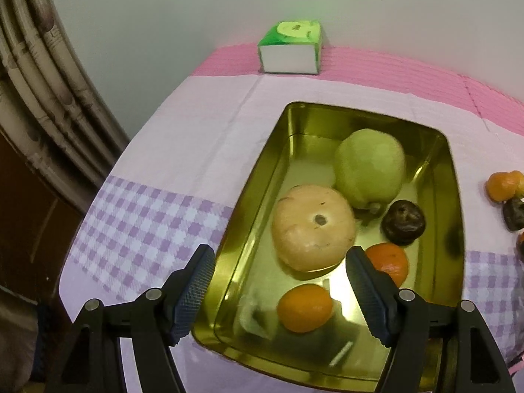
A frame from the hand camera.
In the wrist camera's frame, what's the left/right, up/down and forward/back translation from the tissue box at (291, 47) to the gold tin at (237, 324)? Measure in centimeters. 5.4 cm to the left, 33.0 cm down, 15.1 cm back
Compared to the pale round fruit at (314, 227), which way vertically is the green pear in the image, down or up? Up
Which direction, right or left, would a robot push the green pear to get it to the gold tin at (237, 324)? Left
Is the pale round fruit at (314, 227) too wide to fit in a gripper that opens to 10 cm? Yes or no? No
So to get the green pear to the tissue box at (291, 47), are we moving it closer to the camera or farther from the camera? Farther
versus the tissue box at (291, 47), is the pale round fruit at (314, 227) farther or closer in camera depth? Closer
